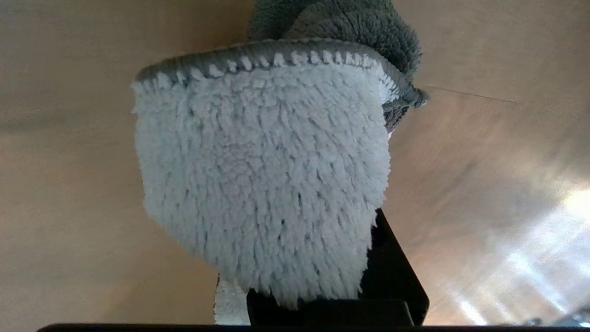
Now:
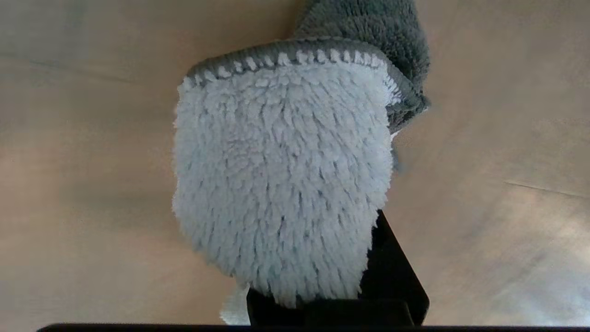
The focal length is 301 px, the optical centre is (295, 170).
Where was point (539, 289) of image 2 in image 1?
[474, 204]
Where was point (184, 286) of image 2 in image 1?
[87, 208]
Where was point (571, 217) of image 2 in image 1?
[493, 125]
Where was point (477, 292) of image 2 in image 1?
[411, 208]
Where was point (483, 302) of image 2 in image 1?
[420, 219]
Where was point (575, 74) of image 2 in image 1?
out of view
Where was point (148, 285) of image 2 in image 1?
[44, 207]
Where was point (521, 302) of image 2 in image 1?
[458, 218]
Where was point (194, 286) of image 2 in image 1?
[99, 207]
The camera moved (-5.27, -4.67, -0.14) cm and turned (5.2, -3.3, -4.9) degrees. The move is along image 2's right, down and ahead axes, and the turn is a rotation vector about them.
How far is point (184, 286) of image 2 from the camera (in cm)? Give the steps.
Same point in image 1: (87, 208)
Lens distortion: small
Corrected for the turn = (87, 208) rotated by (-5.2, 3.3, 4.9) degrees = (106, 217)
Parallax in x = 106 - 184 = -78 px
Pixels from centre = 106 - 295 = -189 px
Depth = (focal length · move right - pixels from centre · move ahead) / parallax = (301 · (-5.27) - (-189) · (-0.14)) / (-78) = (-1586.27 - 26.46) / (-78) = -1612.73 / (-78) = 20.7 cm
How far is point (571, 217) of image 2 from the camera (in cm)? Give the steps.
Same point in image 1: (493, 125)
Lens distortion: small
Corrected for the turn = (493, 125) rotated by (-5.2, 3.3, 4.9) degrees = (519, 170)
Parallax in x = 519 - 571 = -52 px
Pixels from centre = 519 - 295 = 224 px
Depth = (focal length · move right - pixels from centre · move ahead) / parallax = (301 · (-5.27) - 224 · (-0.14)) / (-52) = (-1586.27 - (-31.36)) / (-52) = -1554.91 / (-52) = 29.9 cm
